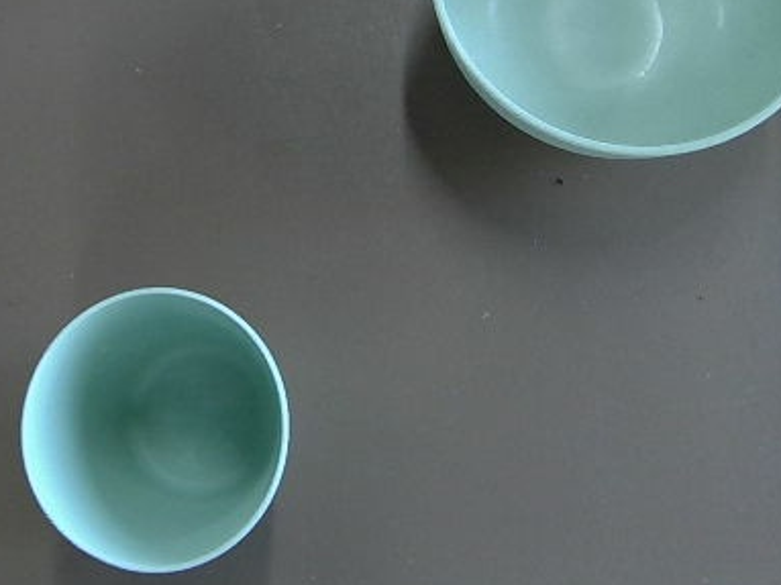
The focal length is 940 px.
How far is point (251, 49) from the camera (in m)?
0.376
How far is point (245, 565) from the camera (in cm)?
33.5
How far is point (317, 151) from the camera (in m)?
0.366
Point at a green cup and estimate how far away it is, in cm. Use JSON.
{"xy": [153, 418], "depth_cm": 34.4}
